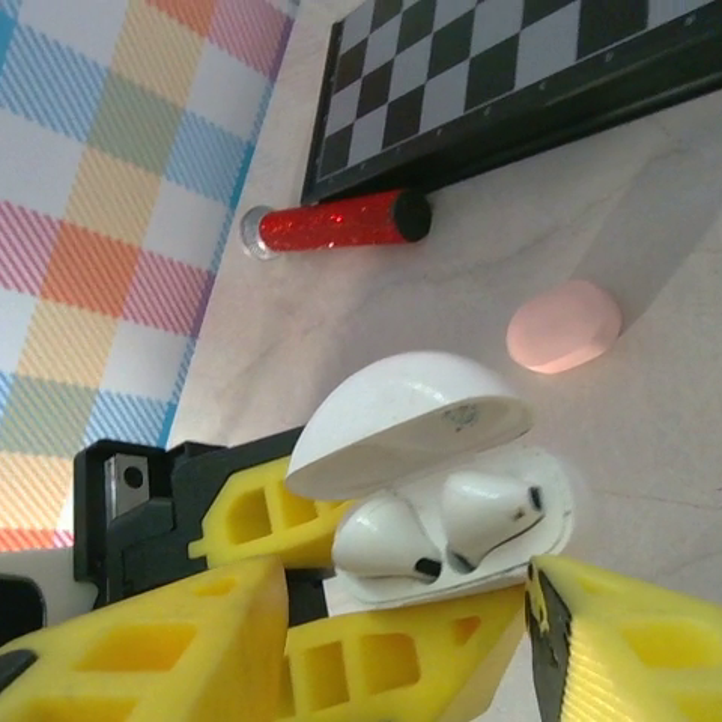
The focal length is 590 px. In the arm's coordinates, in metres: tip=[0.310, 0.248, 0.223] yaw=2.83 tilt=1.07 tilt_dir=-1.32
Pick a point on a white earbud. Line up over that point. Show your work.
White earbud: at (381, 542)
Spot straight below the gripper: (441, 586)
Error right in the image: about -0.007 m
Error up in the image: about 0.007 m
Image right, in the arm's axes = (cos(yaw), sin(yaw)) = (cos(2.83), sin(2.83)) = (-0.952, 0.307)
Image up, in the arm's axes = (-sin(yaw), cos(yaw)) = (-0.307, -0.952)
Move = error right * image right + error up * image up = -0.007 * (-0.952, 0.307) + 0.007 * (-0.307, -0.952) = (0.005, -0.009) m
Goal = tip + move = (0.310, 0.248) + (0.005, -0.009) = (0.315, 0.239) m
Distance to move = sqrt(0.005^2 + (-0.009)^2) = 0.010 m
Already lined up (within 0.02 m)? 0.010 < 0.02, so yes
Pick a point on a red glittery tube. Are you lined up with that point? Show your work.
Red glittery tube: at (397, 217)
Spot straight below the gripper: (441, 586)
Error right in the image: about -0.173 m
Error up in the image: about 0.247 m
Image right, in the arm's axes = (cos(yaw), sin(yaw)) = (cos(2.83), sin(2.83)) = (-0.952, 0.307)
Image up, in the arm's axes = (-sin(yaw), cos(yaw)) = (-0.307, -0.952)
Move = error right * image right + error up * image up = -0.173 * (-0.952, 0.307) + 0.247 * (-0.307, -0.952) = (0.089, -0.288) m
Goal = tip + move = (0.310, 0.248) + (0.089, -0.288) = (0.399, -0.040) m
Distance to move = sqrt(0.089^2 + (-0.288)^2) = 0.301 m
Lined up (within 0.02 m)? 0.301 >= 0.02, so no
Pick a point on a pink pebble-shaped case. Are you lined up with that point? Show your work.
Pink pebble-shaped case: at (561, 330)
Spot straight below the gripper: (441, 586)
Error right in the image: about -0.065 m (as if seen from straight overhead; perspective puts the point's pixel right of the landing spot)
Error up in the image: about 0.126 m
Image right, in the arm's axes = (cos(yaw), sin(yaw)) = (cos(2.83), sin(2.83)) = (-0.952, 0.307)
Image up, in the arm's axes = (-sin(yaw), cos(yaw)) = (-0.307, -0.952)
Move = error right * image right + error up * image up = -0.065 * (-0.952, 0.307) + 0.126 * (-0.307, -0.952) = (0.023, -0.140) m
Goal = tip + move = (0.310, 0.248) + (0.023, -0.140) = (0.333, 0.108) m
Distance to move = sqrt(0.023^2 + (-0.140)^2) = 0.142 m
Lined up (within 0.02 m)? 0.142 >= 0.02, so no
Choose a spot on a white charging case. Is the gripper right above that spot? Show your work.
White charging case: at (418, 417)
Spot straight below the gripper: (441, 586)
Error right in the image: about 0.010 m (as if seen from straight overhead; perspective puts the point's pixel left of the landing spot)
Error up in the image: about 0.024 m
Image right, in the arm's axes = (cos(yaw), sin(yaw)) = (cos(2.83), sin(2.83)) = (-0.952, 0.307)
Image up, in the arm's axes = (-sin(yaw), cos(yaw)) = (-0.307, -0.952)
Move = error right * image right + error up * image up = 0.010 * (-0.952, 0.307) + 0.024 * (-0.307, -0.952) = (-0.017, -0.020) m
Goal = tip + move = (0.310, 0.248) + (-0.017, -0.020) = (0.293, 0.228) m
Distance to move = sqrt((-0.017)^2 + (-0.020)^2) = 0.026 m
Lined up (within 0.02 m)? 0.026 >= 0.02, so no
